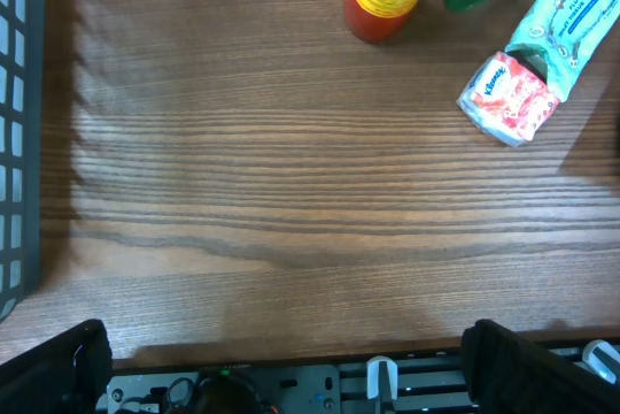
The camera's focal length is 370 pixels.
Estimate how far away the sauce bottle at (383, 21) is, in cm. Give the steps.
Physical size ≈ 5.3 cm
Opposite edges: (347, 21), (407, 21)
Apparent size = 407 - 347 = 60 px
Depth = focal length * physical size / apparent size = 370 * 5.3 / 60 = 32.7 cm
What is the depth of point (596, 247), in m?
0.36
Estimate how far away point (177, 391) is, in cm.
31.6
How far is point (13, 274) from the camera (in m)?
0.29
